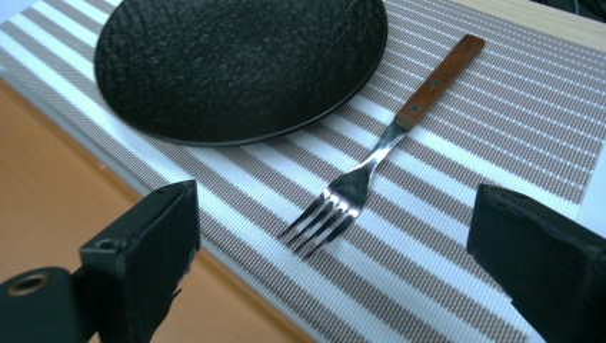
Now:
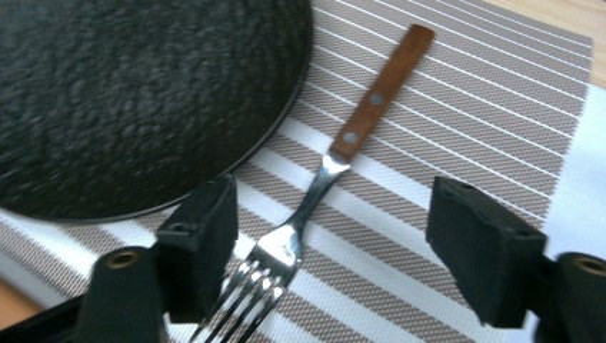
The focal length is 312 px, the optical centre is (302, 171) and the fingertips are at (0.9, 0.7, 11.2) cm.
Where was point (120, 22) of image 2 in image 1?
[233, 21]
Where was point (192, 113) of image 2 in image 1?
[285, 84]
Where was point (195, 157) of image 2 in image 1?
[288, 110]
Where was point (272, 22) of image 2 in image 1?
[353, 25]
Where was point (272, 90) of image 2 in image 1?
[352, 70]
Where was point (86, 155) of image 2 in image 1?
[201, 105]
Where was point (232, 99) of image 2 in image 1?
[318, 75]
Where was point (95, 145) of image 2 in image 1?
[208, 99]
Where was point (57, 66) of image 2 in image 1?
[185, 47]
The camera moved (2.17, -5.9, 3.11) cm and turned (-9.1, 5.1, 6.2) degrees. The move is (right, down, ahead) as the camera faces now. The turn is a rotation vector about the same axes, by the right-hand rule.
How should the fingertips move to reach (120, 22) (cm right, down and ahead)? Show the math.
Same point in image 1: (233, 21)
Lens distortion: small
With the camera's turn undone = (233, 21) rotated by (9.1, -5.1, -6.2) degrees = (174, -40)
Shift in y = -40 − 22 = -62 px
Pixels from centre = -40 − 171 = -211 px
Depth = (focal length × move down − pixels from centre × move ahead) / shift = (312 × (-5.9) − (-211) × 3.11) / (-62) = (-1840.8 − (-656.21)) / (-62) = -1184.59 / (-62) = 19.1 cm
Right of the camera ≈ -11.3 cm
Down from the camera ≈ -9.2 cm
From the fingertips = (right, down, depth) − fingertips = (-11.3, -9.2, 19.1) − (0.9, 0.7, 11.2) = (-12.2, -9.9, 7.9) cm
Would the fingertips close on that exact spot? no
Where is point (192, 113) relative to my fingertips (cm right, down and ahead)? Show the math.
Same point in image 1: (285, 84)
Lens distortion: small
With the camera's turn undone = (285, 84) rotated by (9.1, -5.1, -6.2) degrees = (242, 31)
Shift in y = 31 − 113 = -82 px
Pixels from centre = 31 − 171 = -140 px
Depth = (focal length × move down − pixels from centre × move ahead) / shift = (312 × (-5.9) − (-140) × 3.11) / (-82) = (-1840.8 − (-435.4)) / (-82) = -1405.4 / (-82) = 17.1 cm
Right of the camera = (x − centre x) × depth / focal length = (192 − 302) × 17.1 / 312 = -6.0 cm
Down from the camera = (y − centre y) × depth / focal length = (113 − 171) × 17.1 / 312 = -3.2 cm
From the fingertips = (right, down, depth) − fingertips = (-6.0, -3.2, 17.1) − (0.9, 0.7, 11.2) = (-6.9, -3.9, 5.9) cm
Would the fingertips close on that exact spot? no
